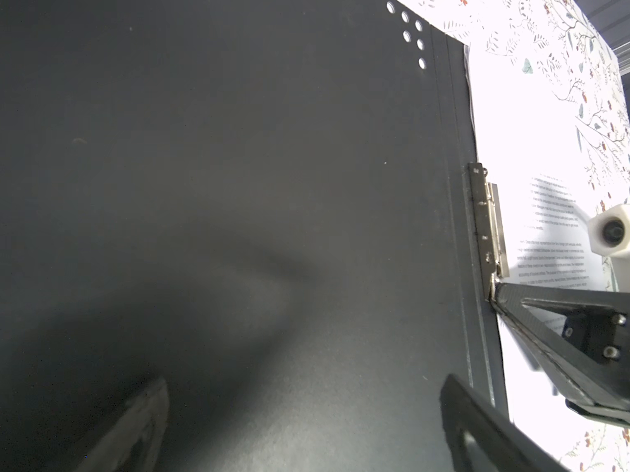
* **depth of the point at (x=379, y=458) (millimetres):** 138
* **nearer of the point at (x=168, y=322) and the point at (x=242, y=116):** point at (x=168, y=322)
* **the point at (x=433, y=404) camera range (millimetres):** 164
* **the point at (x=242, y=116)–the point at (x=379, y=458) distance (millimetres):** 166
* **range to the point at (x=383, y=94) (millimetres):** 180
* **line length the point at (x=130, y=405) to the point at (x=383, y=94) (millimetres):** 192
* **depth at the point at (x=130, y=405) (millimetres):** 76
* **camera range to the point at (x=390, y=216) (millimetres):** 168
